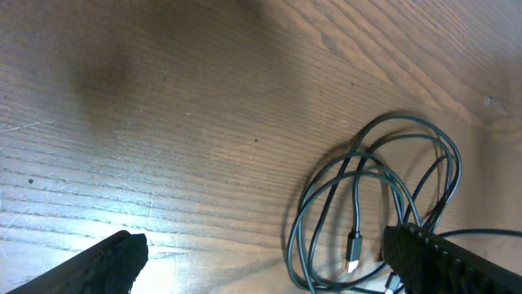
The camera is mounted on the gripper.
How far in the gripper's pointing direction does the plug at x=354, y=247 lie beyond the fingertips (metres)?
That'd be 0.128 metres.

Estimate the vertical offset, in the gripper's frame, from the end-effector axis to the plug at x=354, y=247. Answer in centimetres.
The gripper should go 14.1 centimetres down.

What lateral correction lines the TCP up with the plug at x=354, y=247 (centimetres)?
Looks like 9.5 centimetres right.

